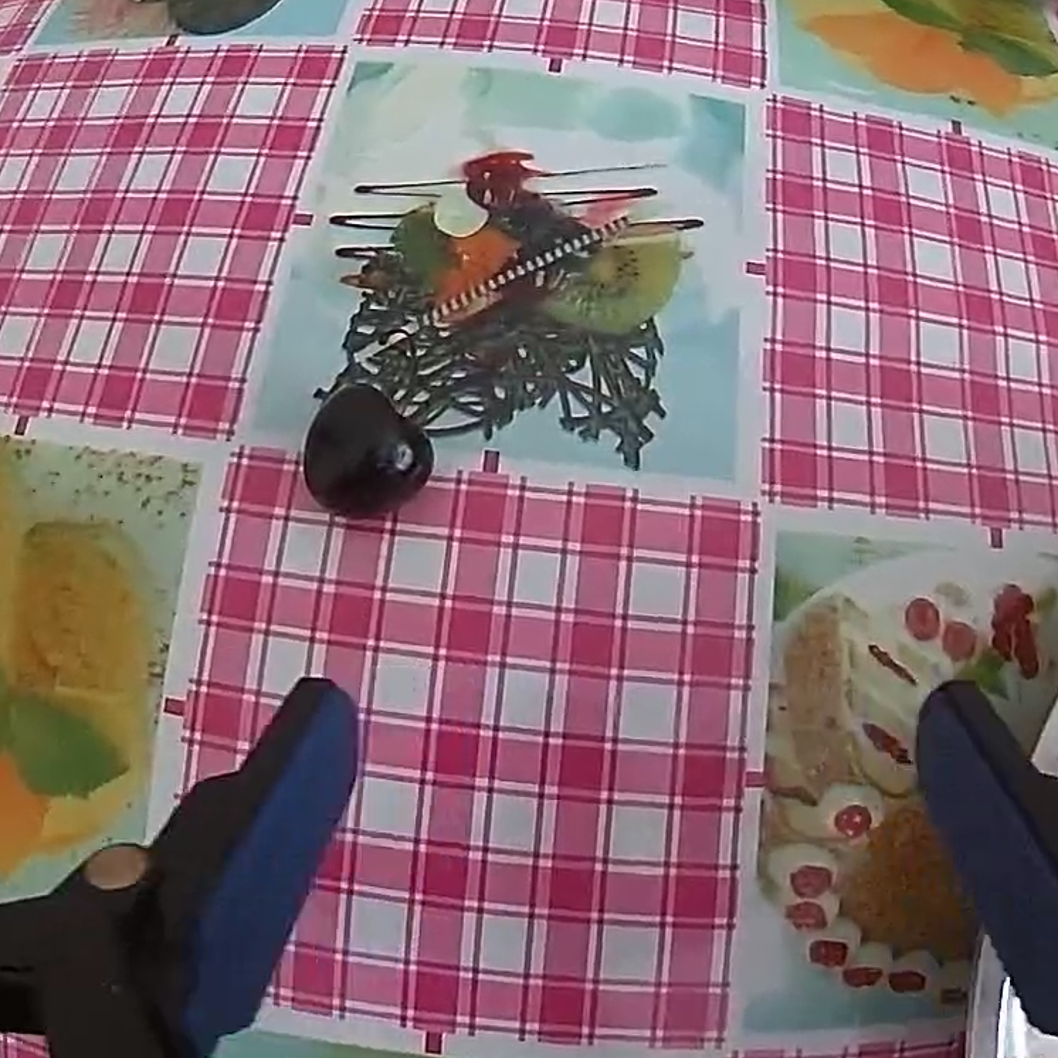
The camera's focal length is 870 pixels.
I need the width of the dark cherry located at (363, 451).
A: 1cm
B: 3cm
B
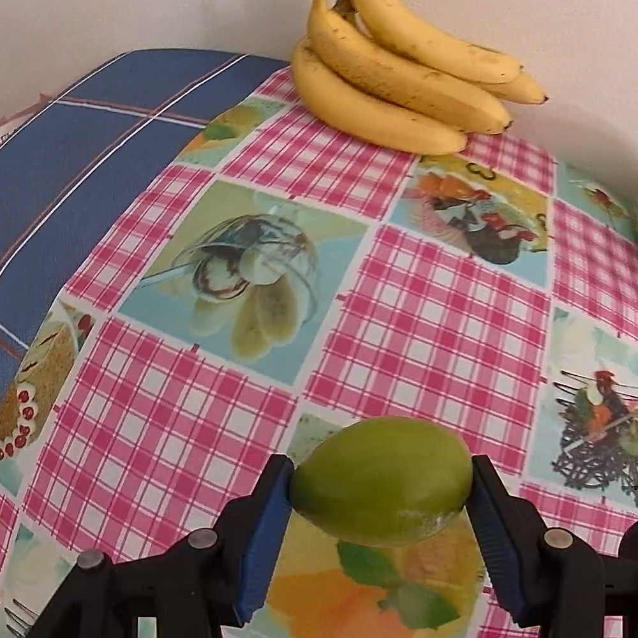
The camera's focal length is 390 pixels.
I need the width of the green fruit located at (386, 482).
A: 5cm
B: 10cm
A
